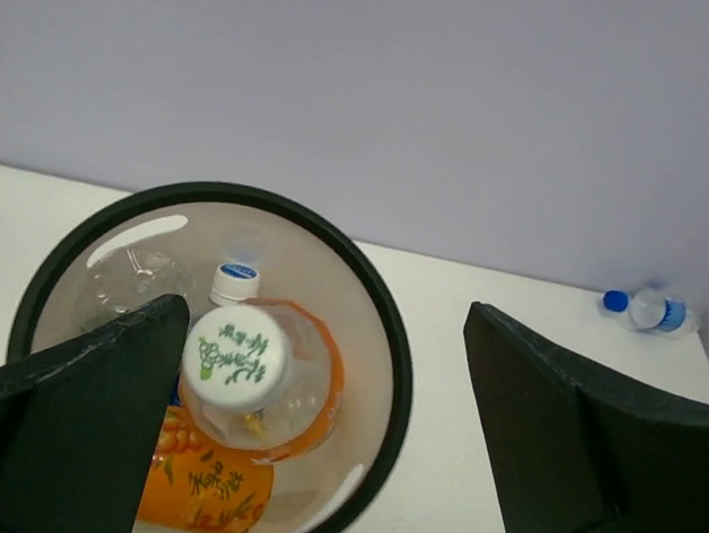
Please tell me the depth of the tiny blue-capped bottle at pixel (651, 311) as seen from the camera. (Unit: centimeters) Roughly is fine. Spell it out. -> seventy-four centimetres
Please tell me the depth of the small white cap at pixel (234, 284) as seen from the camera. (Unit: centimeters) Roughly is fine. Spell it out. -> thirty-four centimetres
Please tell me the depth of the white printed cap at pixel (236, 357) as seen from the camera. (Unit: centimeters) Roughly is fine. Spell it out. -> twenty-three centimetres
Please tell me the depth of the surface at (159, 212) as seen from the camera. (Unit: centimeters) Roughly is fine. Spell it out. -> twenty-eight centimetres
Please tell me the depth of the surface at (411, 69) as seen from the camera. (Unit: centimeters) Roughly is fine. Spell it out. -> forty-two centimetres
